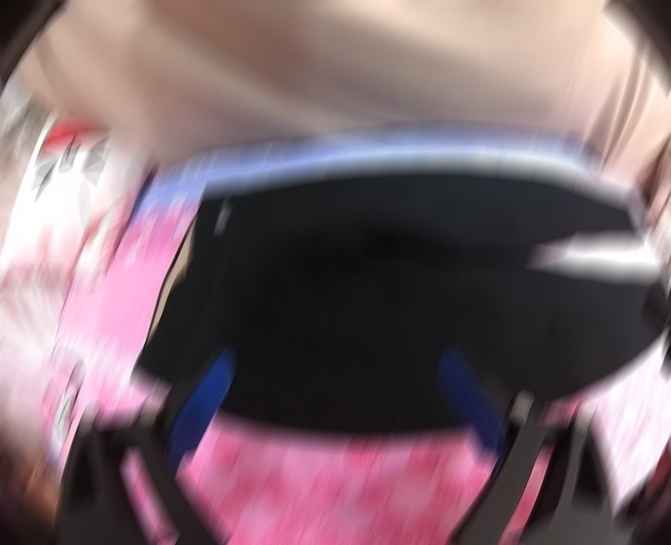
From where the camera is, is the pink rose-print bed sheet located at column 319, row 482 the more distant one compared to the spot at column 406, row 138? Nope.
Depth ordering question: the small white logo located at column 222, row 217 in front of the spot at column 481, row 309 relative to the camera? Nope.
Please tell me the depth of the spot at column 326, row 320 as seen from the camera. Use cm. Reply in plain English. 25.9 cm from the camera.
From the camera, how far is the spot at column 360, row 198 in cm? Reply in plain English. 34.1 cm from the camera.
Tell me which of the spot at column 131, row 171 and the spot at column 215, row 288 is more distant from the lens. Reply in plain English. Probably the spot at column 131, row 171.
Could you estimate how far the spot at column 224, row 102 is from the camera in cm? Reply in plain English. The spot at column 224, row 102 sits about 32.6 cm away.
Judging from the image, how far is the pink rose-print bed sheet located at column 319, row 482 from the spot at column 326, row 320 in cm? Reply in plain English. They're about 16.2 cm apart.
